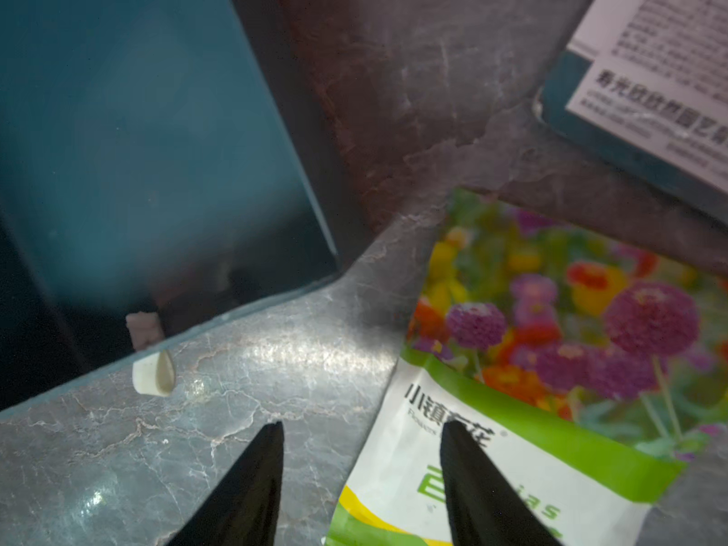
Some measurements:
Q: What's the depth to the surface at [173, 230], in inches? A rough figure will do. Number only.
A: 6
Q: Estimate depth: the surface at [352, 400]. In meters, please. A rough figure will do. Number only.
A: 0.14
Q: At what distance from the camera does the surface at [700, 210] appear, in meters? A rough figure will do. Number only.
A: 0.10
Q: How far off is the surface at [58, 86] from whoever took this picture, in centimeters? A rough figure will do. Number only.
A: 14
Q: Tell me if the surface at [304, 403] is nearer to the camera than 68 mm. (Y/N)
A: N
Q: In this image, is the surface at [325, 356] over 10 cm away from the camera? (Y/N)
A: Y
